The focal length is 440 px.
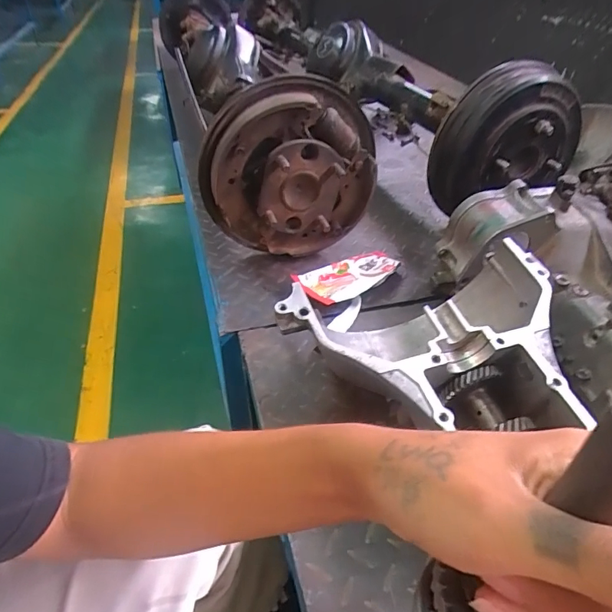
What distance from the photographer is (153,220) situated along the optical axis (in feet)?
8.643

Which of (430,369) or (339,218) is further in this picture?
(339,218)

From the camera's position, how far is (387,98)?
1.185 meters

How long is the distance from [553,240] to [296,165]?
361mm

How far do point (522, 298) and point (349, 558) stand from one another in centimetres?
33.6

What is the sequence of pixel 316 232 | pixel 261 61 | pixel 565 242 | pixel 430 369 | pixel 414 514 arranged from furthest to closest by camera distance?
pixel 261 61 → pixel 316 232 → pixel 565 242 → pixel 430 369 → pixel 414 514

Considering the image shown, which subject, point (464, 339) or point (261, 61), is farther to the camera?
point (261, 61)

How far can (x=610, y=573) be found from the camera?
12.2cm

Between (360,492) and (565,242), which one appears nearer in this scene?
(360,492)

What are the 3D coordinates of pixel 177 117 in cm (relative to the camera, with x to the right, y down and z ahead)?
(-70.5, -103.6, 243.9)

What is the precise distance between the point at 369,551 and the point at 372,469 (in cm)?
25.1

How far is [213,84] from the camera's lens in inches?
48.95

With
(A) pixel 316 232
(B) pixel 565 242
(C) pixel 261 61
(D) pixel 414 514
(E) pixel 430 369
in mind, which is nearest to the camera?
(D) pixel 414 514

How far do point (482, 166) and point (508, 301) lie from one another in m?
0.301

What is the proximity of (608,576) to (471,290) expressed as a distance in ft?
1.571

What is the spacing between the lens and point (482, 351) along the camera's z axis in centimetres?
43.4

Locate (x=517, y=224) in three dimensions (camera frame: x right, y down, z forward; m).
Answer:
(0.270, -0.104, 0.566)

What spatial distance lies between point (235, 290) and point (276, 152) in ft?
0.696

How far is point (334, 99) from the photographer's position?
65.0cm

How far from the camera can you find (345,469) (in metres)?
0.210

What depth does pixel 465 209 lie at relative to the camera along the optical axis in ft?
2.023

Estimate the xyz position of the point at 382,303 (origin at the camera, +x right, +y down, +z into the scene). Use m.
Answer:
(0.113, -0.004, 0.659)

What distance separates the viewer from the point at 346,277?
2.249ft
